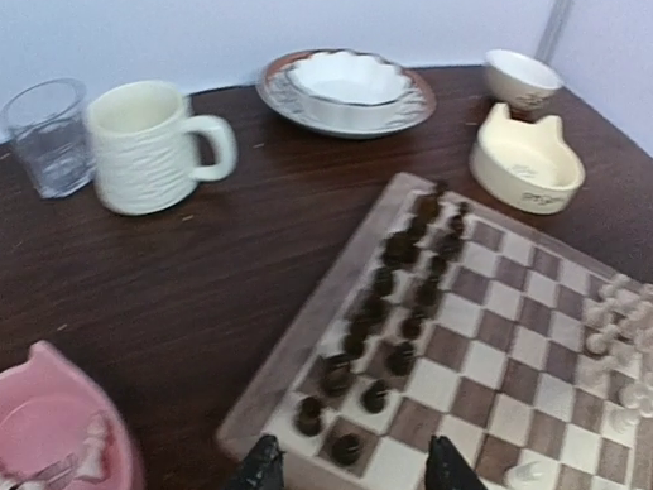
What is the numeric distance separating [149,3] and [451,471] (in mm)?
524

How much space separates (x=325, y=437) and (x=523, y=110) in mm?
524

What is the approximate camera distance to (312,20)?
1.717ft

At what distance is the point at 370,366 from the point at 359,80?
372 mm

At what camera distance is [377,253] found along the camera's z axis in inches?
12.91

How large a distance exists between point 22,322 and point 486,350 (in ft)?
1.158

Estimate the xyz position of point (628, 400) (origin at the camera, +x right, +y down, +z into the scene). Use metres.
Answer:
(0.223, 0.119, 0.247)

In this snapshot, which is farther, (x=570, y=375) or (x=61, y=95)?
(x=61, y=95)

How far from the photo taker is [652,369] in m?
0.272

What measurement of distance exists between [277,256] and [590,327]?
0.266 meters

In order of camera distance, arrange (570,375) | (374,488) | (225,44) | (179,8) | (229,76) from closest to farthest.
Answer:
(374,488) < (570,375) < (179,8) < (225,44) < (229,76)

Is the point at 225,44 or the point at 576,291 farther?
the point at 225,44

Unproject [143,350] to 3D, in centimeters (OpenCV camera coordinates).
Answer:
(-13.1, 7.5, 27.9)

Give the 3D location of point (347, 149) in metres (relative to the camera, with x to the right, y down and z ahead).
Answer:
(0.023, -0.104, 0.455)

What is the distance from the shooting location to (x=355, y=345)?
0.258m

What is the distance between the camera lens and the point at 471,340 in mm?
281

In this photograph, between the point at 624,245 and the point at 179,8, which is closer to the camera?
the point at 624,245

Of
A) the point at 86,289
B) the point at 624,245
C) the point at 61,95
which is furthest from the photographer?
the point at 624,245

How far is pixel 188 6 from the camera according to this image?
438 mm

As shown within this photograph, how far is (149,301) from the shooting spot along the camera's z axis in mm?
306

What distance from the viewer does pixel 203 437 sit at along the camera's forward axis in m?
0.244

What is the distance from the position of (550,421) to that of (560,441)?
0.016m

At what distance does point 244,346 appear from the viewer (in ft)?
0.953
